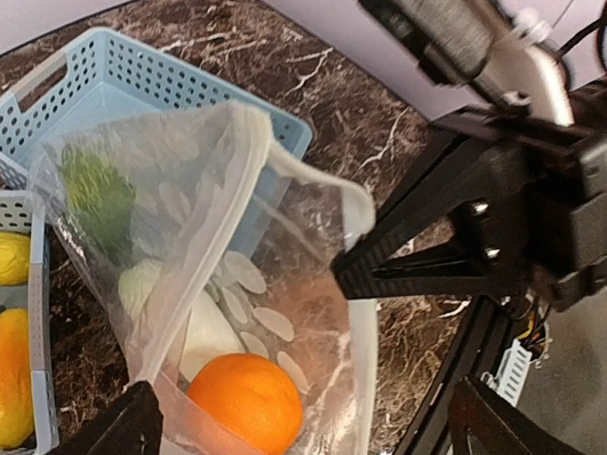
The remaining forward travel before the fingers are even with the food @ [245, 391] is 77 millimeters.
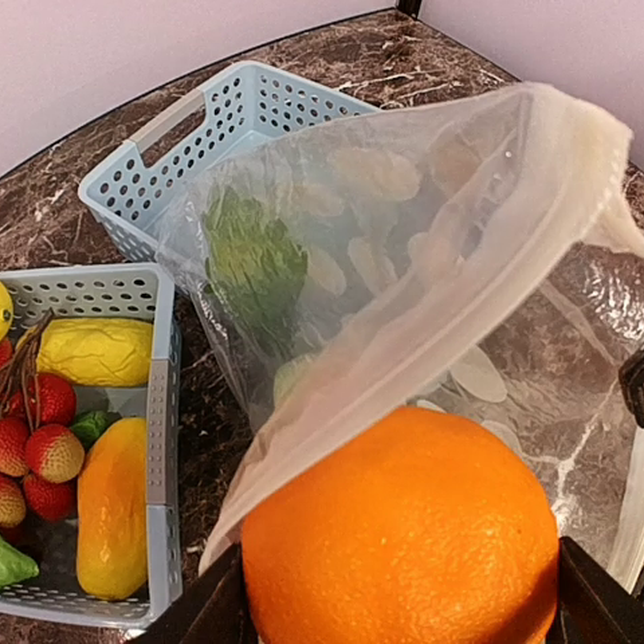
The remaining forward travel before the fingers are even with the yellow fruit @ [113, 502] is 91 millimeters.
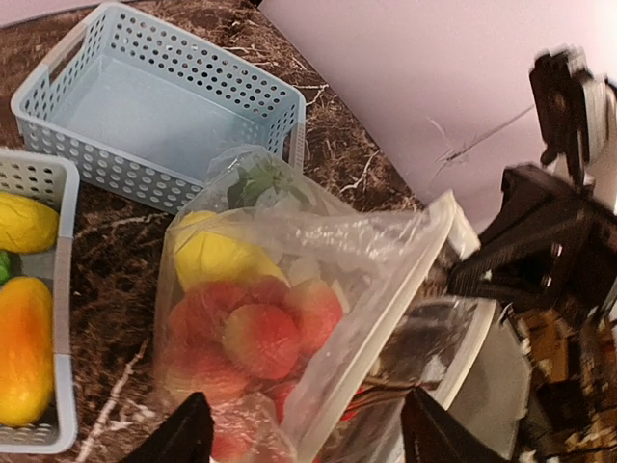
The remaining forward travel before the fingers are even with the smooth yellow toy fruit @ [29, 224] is 124 millimeters.
